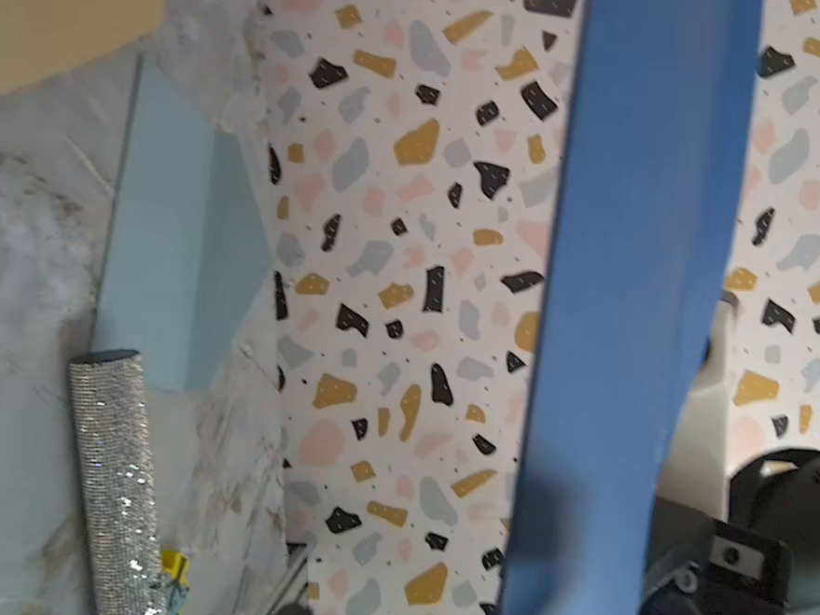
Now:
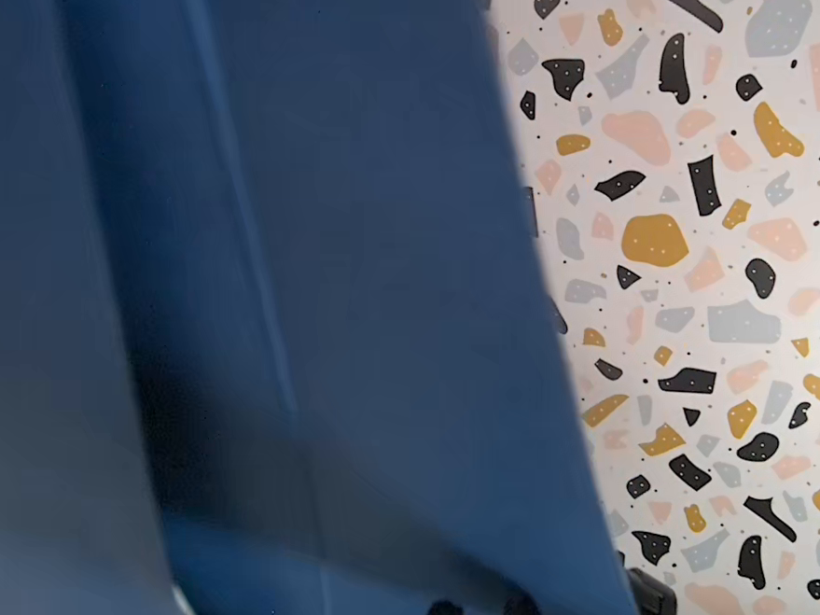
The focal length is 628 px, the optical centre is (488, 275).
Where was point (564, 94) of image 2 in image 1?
[488, 193]
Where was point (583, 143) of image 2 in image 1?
[496, 238]
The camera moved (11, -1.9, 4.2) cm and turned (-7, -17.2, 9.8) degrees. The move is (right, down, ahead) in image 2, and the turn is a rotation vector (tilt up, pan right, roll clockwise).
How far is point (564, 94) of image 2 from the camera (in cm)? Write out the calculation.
Same point in image 1: (488, 193)
Lens distortion: small, but non-square pixels can throw off triangulation
Depth by eye ~ 62.9 cm
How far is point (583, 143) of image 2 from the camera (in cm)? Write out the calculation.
Same point in image 1: (496, 238)
Lens distortion: small
Corrected for the turn = (496, 238) rotated by (7, 17.2, -9.8) degrees = (678, 138)
Parallax in x = 678 - 583 = 95 px
Pixels from centre = 678 - 488 = 190 px
Depth = (focal length * move right - pixels from centre * move ahead) / parallax = (628 * 11 - 190 * 4.2) / 95 = (6908 - 798) / 95 = 6110 / 95 = 64.3 cm
